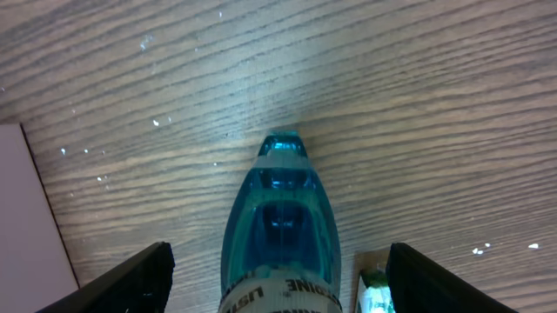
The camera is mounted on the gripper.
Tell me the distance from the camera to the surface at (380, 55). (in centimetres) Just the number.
19.7
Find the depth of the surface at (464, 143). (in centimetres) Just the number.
20.6
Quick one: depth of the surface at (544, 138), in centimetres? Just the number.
20.5
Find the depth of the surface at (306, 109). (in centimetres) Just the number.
20.4
